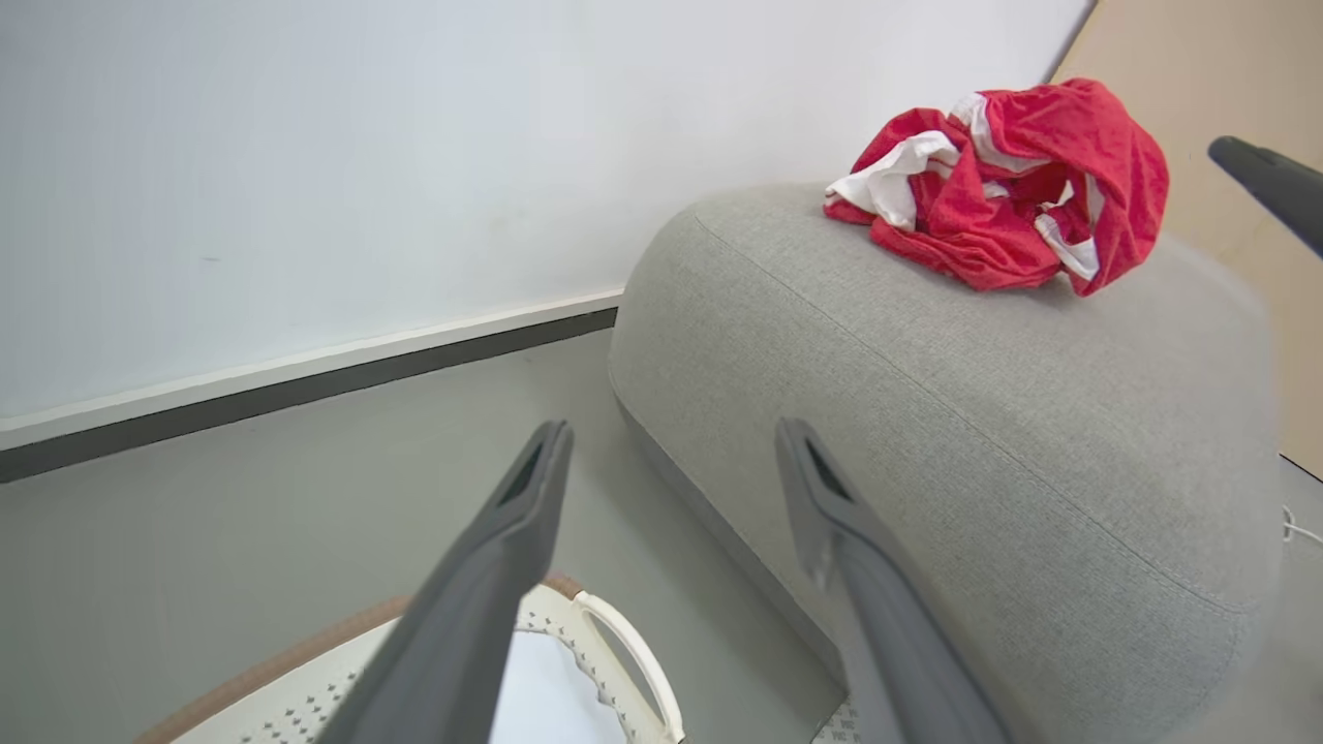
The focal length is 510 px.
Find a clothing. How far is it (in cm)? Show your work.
Position in the image: (1008, 189)
Edges: (849, 175), (1167, 191)
Apparent size = √((1167 − 849)² + (191 − 175)²) = 318 px
True size ≈ 24.6 cm
Depth = focal length × true size / apparent size = 510 × 24.6 / 318 = 39.5 cm
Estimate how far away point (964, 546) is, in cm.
32.3
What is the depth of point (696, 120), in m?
0.696
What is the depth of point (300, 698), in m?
0.302
